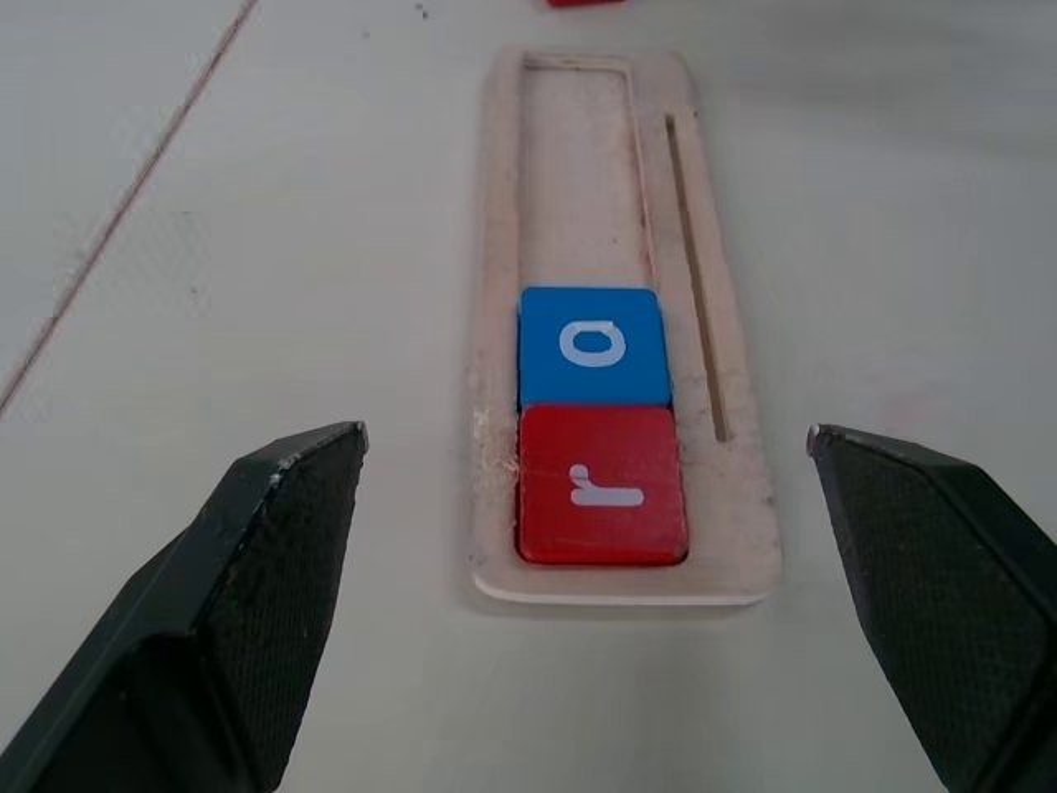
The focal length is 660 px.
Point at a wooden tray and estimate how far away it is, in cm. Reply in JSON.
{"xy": [597, 194], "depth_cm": 16.9}
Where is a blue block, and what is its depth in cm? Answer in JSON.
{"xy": [592, 342], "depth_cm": 14.0}
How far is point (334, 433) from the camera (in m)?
0.091
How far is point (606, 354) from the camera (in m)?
0.139
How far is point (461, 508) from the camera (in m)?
0.122
